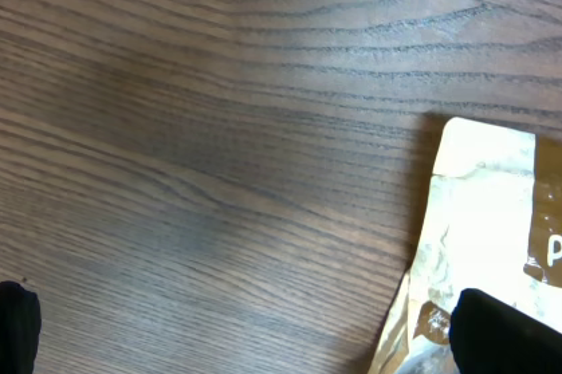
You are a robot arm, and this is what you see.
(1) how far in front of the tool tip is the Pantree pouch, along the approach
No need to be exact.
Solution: Roughly 9 centimetres ahead of the tips.
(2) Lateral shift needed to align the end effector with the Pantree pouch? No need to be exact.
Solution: Approximately 14 centimetres to the right.
